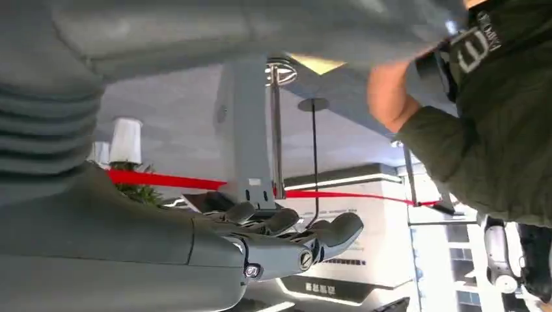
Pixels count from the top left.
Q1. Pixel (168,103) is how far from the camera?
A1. Approx. 7.9 feet.

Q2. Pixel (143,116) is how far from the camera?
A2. Approx. 8.7 feet.

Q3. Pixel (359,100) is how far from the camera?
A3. Approx. 8.1 feet.

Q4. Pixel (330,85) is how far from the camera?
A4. Approx. 7.2 feet.

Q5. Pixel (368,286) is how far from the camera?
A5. Approx. 15.8 feet.

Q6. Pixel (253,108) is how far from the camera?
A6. Approx. 4.6 feet.

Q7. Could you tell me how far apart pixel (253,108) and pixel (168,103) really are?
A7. Approx. 4.4 feet.

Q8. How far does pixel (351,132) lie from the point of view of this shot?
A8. Approx. 10.9 feet.

